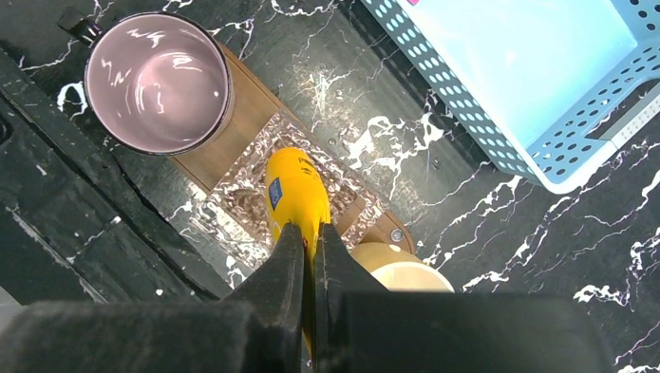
Input: How far away does the point at (492, 52) sit from the point where this was shot (millimeters)? No need to be exact.
Output: About 392 millimetres.
Input: Along the viewing direction, how far away is the point at (167, 134) (millimeters)? No need to be exact.
Output: That's 326 millimetres.
Input: What is the depth value of the point at (490, 286) (millimeters)? No need to be exact.
Output: Around 427 millimetres.
Input: How far off is the point at (108, 79) from whoever took this picture (millimeters)? No need to be exact.
Output: Somewhere near 267 millimetres.
Input: How much distance separates the camera from the point at (215, 6) (millimeters)? No need to be exact.
Output: About 354 millimetres.
Input: How far away does the point at (168, 208) sit from the point where this was shot (millimeters)? No need to be exact.
Output: Maybe 370 millimetres.
Input: Quick one: depth of the point at (5, 95) (millimeters)? No need to be exact.
Output: The camera is 341 millimetres from the point at (5, 95).
